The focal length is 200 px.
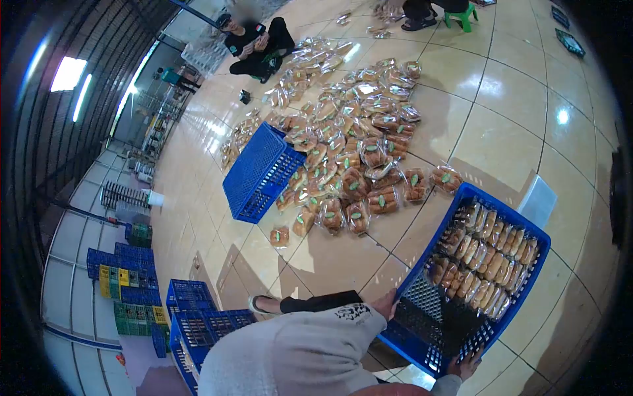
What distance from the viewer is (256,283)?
1205mm

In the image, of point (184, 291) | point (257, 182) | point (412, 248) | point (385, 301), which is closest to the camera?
point (385, 301)

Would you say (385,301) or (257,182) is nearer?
(385,301)

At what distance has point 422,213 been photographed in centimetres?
73.6

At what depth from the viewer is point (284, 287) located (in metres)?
1.059

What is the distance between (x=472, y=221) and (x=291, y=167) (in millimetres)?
969

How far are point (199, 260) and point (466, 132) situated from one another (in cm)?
249.5

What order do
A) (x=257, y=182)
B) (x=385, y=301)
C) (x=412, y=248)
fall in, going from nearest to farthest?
(x=385, y=301), (x=412, y=248), (x=257, y=182)

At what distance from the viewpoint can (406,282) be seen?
0.557 metres

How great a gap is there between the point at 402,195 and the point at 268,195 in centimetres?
77.6

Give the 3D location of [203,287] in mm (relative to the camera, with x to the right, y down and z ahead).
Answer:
(-1077, 840, 1587)

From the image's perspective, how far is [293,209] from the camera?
1.121m

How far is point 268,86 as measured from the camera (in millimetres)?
1861

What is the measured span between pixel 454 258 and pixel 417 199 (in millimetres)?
294

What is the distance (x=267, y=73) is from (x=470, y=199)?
2.219 meters

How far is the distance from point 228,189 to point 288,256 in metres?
0.642

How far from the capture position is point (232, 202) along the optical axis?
1251mm

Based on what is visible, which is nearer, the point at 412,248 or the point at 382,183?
the point at 412,248

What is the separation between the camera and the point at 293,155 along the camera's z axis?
3.694 feet

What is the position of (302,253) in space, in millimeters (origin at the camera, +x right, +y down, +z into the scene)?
(-72, 285, 1036)

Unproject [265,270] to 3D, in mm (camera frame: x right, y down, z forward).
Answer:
(-319, 446, 1184)

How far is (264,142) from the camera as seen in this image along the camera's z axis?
1156 millimetres

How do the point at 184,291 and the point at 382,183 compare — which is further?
the point at 184,291
